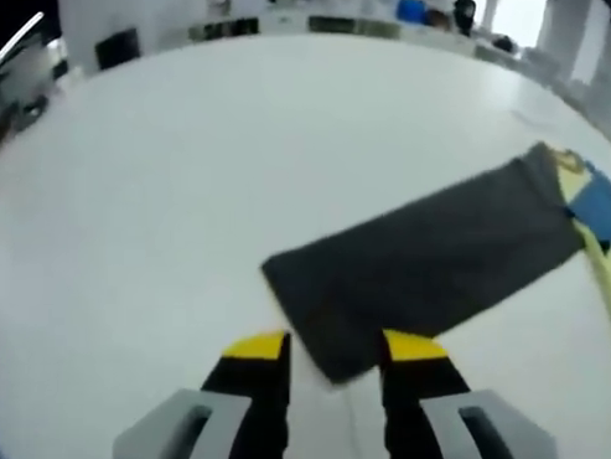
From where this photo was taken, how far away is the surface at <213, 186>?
roughly 0.215 meters
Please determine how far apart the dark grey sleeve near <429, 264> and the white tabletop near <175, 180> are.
roughly 0.224 meters
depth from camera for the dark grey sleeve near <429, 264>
roughly 0.163 meters
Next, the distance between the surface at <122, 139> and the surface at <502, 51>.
roughly 2.986 meters
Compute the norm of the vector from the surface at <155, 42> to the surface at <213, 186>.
roughly 2.434 meters
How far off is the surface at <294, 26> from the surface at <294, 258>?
roughly 2.172 meters
